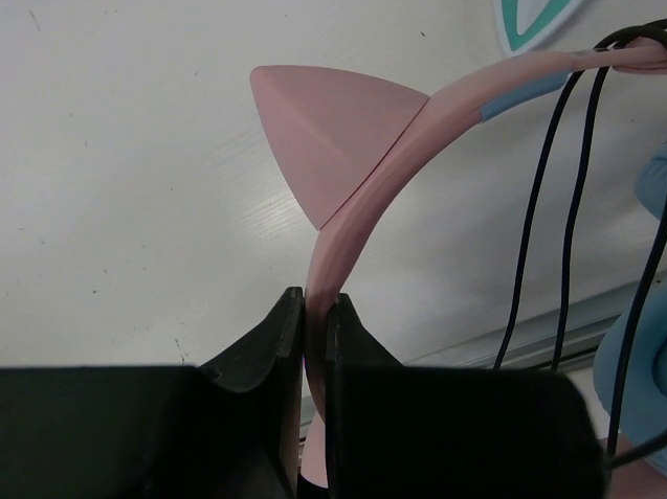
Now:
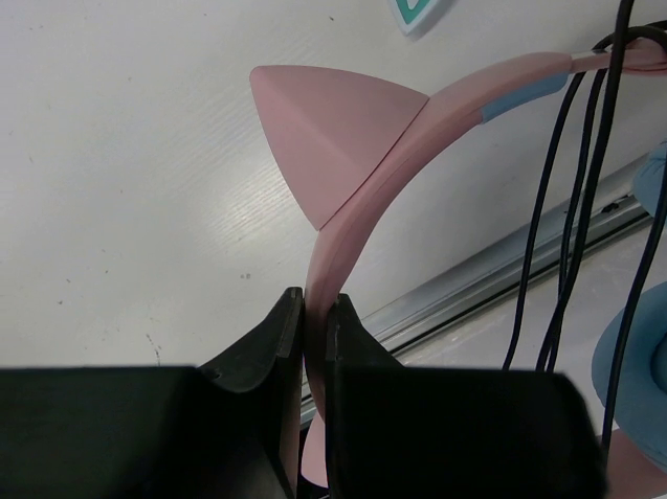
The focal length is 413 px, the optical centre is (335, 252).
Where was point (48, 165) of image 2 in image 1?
[102, 152]
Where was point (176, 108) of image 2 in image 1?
[240, 109]
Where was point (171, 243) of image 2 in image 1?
[214, 249]
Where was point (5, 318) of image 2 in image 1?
[39, 298]
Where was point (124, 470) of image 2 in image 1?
on the gripper
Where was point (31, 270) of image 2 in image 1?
[70, 255]
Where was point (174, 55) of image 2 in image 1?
[246, 54]
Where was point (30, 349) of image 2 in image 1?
[58, 334]
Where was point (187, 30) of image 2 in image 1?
[265, 29]
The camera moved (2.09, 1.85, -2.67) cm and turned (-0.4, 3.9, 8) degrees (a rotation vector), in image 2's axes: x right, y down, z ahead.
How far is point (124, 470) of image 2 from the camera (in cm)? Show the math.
Same point in image 1: it moves with the camera, so can't triangulate
Estimated depth ≈ 2.9 cm
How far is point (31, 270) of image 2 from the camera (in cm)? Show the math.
Same point in image 1: (70, 255)
Lens distortion: small
With the camera's turn undone = (70, 255) rotated by (0.4, -3.9, -8) degrees = (32, 293)
Disparity in y = 293 - 270 = 23 px
Pixels from centre = 293 - 252 = 41 px
Depth = (focal length · move down - pixels from centre · move ahead) / disparity = (413 · 1.85 - 41 · (-2.67)) / 23 = (764.05 - (-109.47)) / 23 = 873.52 / 23 = 38.0 cm
